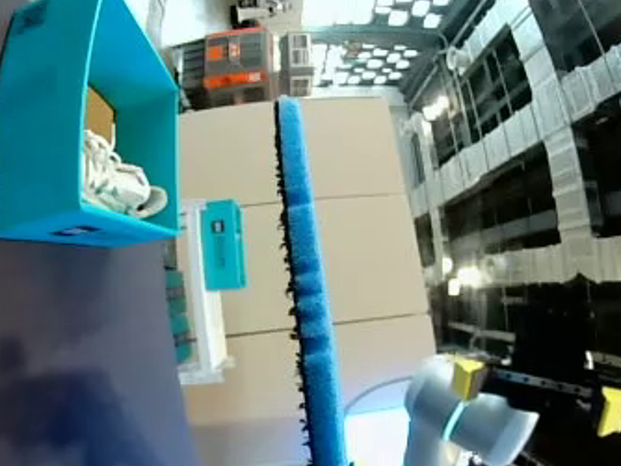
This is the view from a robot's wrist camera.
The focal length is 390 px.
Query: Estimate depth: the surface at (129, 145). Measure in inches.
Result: 27.3
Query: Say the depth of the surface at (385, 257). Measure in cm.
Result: 235.7
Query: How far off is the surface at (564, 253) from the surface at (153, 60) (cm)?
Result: 482.4
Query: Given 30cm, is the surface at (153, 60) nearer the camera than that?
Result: No
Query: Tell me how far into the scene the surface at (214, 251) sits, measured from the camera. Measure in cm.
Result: 173.8
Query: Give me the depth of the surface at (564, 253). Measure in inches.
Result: 159.9
